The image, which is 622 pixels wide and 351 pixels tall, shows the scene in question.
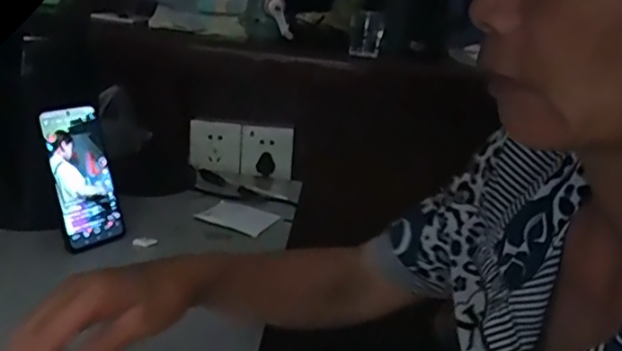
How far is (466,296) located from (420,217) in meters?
0.080

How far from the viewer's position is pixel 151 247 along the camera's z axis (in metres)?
0.754

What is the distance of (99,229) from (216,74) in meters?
0.417

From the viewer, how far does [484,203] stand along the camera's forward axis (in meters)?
0.513

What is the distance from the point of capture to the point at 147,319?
0.423m

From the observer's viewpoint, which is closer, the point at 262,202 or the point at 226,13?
the point at 262,202

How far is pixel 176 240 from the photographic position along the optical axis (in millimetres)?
782

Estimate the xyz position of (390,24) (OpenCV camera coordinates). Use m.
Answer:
(0.139, -0.262, 1.074)

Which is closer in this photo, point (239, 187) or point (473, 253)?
point (473, 253)

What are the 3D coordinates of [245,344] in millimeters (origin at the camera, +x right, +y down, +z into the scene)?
(-57, 148, 542)

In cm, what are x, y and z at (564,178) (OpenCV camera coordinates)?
(17.2, 0.2, 41.8)

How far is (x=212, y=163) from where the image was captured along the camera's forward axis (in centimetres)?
106.5

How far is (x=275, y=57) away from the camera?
1.034m

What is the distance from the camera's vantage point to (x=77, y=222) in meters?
0.711

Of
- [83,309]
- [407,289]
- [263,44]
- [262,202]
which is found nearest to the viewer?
[83,309]

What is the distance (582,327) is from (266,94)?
2.398 feet

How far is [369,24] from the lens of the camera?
981 mm

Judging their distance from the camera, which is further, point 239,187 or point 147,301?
point 239,187

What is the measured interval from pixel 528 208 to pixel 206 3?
0.862 m

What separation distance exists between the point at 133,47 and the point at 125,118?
0.387 ft

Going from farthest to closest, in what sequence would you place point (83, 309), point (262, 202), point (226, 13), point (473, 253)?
point (226, 13) > point (262, 202) > point (473, 253) > point (83, 309)

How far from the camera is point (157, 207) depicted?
0.837 m

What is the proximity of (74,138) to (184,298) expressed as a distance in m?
0.354
